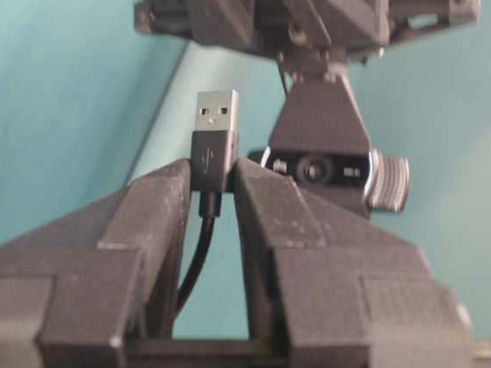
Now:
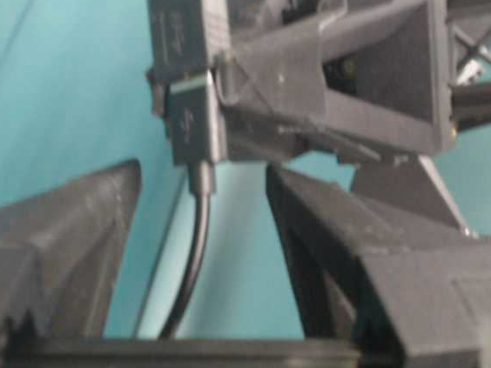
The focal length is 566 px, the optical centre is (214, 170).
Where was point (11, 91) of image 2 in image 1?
out of view
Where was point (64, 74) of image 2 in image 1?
[42, 78]
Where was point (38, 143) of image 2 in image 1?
[8, 138]
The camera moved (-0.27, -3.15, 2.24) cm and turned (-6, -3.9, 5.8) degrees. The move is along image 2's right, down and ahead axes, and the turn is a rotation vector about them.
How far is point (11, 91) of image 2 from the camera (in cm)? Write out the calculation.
In image 1: out of view, so can't triangulate
Depth ≈ 32.8 cm
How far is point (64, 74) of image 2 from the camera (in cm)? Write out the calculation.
In image 1: (42, 78)
Lens distortion: small
With the camera's turn undone = (42, 78) rotated by (6, 3.9, -5.8) degrees = (69, 34)
Disparity in y = 34 − 74 = -40 px
Pixels from centre = 34 − 170 = -136 px
Depth = (focal length × move down − pixels from centre × move ahead) ÷ disparity = (566 × (-3.15) − (-136) × 2.24) ÷ (-40) = (-1782.9 − (-304.64)) ÷ (-40) = -1478.26 ÷ (-40) = 37.0 cm
